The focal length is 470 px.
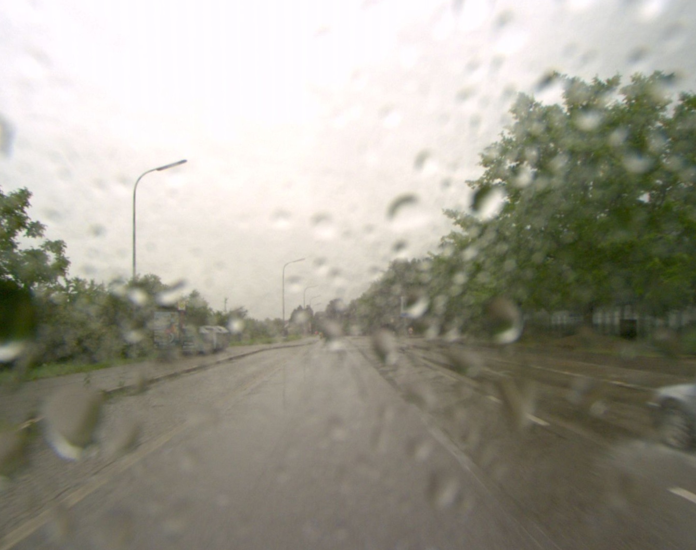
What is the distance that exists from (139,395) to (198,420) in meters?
4.84

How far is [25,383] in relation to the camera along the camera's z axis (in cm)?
1251

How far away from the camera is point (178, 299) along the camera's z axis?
106 ft

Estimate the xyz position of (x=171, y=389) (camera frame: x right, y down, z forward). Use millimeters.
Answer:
(-5085, 3329, 13209)

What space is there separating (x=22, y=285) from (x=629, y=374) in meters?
20.9

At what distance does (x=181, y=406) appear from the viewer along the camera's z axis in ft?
33.0

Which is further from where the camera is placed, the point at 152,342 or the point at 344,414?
the point at 152,342

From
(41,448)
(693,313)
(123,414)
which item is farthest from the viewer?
(693,313)

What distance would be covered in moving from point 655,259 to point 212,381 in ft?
66.9

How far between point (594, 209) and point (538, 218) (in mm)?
3468

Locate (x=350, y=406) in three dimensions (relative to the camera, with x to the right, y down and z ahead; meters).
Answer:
(0.06, 2.79, 9.72)

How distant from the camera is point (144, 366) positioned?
1882cm

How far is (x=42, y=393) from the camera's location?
11235 mm

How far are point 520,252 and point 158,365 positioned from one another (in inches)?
763

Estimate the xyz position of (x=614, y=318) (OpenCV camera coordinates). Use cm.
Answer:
(2176, 378, 3899)

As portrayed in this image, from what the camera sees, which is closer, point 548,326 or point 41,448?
point 41,448

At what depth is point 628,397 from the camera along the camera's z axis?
10.3 m

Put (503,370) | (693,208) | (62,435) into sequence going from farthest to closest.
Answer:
1. (693,208)
2. (503,370)
3. (62,435)

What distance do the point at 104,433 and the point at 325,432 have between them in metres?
3.78

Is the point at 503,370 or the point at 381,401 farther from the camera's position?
the point at 503,370

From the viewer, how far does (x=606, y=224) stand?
22087 millimetres

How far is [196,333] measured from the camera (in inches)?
981

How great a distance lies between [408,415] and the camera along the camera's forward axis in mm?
8595
